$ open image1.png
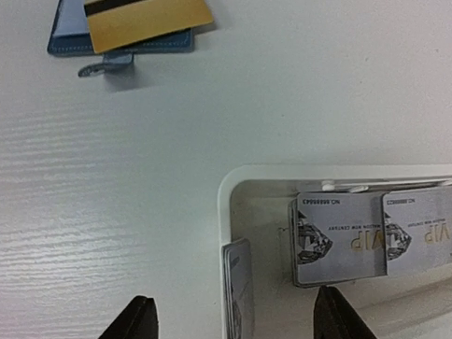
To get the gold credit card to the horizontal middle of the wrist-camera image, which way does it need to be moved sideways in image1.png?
Right

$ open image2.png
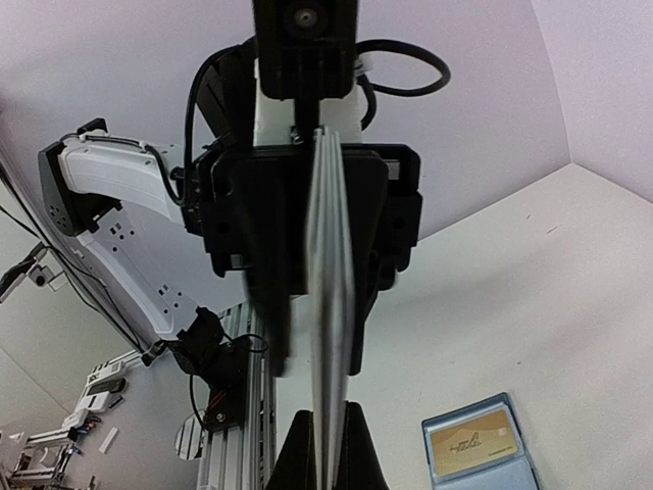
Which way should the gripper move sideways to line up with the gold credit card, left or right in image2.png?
Right

